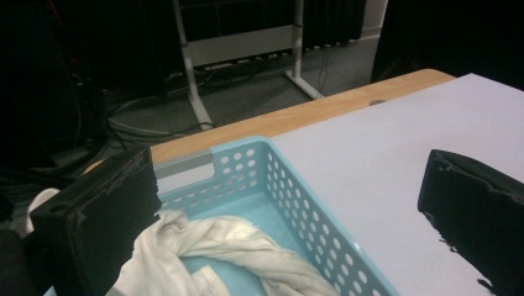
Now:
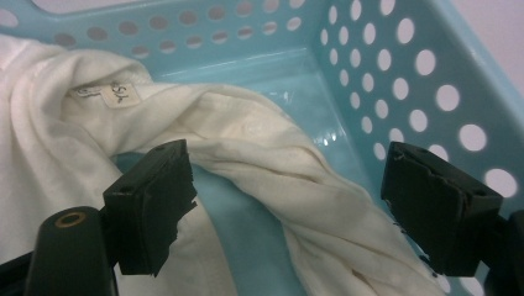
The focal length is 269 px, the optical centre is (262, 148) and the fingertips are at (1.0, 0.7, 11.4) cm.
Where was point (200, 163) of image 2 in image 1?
[217, 255]
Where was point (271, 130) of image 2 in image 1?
[248, 232]
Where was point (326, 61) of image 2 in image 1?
[272, 197]
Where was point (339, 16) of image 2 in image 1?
[271, 178]
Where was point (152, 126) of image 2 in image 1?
[194, 239]
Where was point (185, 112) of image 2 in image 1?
[208, 231]
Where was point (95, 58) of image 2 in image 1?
[167, 212]
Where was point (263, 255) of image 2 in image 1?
out of view
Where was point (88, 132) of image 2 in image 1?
[167, 245]
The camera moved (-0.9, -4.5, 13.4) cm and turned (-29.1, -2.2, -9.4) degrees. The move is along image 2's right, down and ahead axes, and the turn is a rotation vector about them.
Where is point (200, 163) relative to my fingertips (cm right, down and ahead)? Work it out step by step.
Match in image 1: (217, 255)
Lens distortion: small
Without the rotation = (217, 255) rotated by (29.1, 2.2, 9.4) degrees = (225, 106)
Disparity in y = 106 - 163 = -57 px
Pixels from centre = 106 - 148 = -42 px
Depth = (focal length * move down - pixels from centre * move ahead) / disparity = (269 * (-4.5) - (-42) * 13.4) / (-57) = (-1210.5 - (-562.8)) / (-57) = -647.7 / (-57) = 11.4 cm
Right of the camera = (x - centre x) * depth / focal length = (200 - 262) * 11.4 / 269 = -2.6 cm
Down from the camera = (y - centre y) * depth / focal length = (163 - 148) * 11.4 / 269 = 0.6 cm
From the fingertips = (right, down, depth) - fingertips = (-2.6, 0.6, 11.4) - (1.0, 0.7, 11.4) = (-3.6, -0.1, 0.0) cm
Is that point where the fingertips would close? maybe
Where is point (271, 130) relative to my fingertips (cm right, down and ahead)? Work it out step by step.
Match in image 1: (248, 232)
Lens distortion: small
Without the rotation = (248, 232) rotated by (29.1, 2.2, 9.4) degrees = (257, 90)
Disparity in y = 90 - 130 = -40 px
Pixels from centre = 90 - 148 = -58 px
Depth = (focal length * move down - pixels from centre * move ahead) / disparity = (269 * (-4.5) - (-58) * 13.4) / (-40) = (-1210.5 - (-777.2)) / (-40) = -433.3 / (-40) = 10.8 cm
Right of the camera = (x - centre x) * depth / focal length = (271 - 262) * 10.8 / 269 = 0.4 cm
Down from the camera = (y - centre y) * depth / focal length = (130 - 148) * 10.8 / 269 = -0.7 cm
From the fingertips = (right, down, depth) - fingertips = (0.4, -0.7, 10.8) - (1.0, 0.7, 11.4) = (-0.6, -1.4, -0.6) cm
Is that point where the fingertips would close? maybe
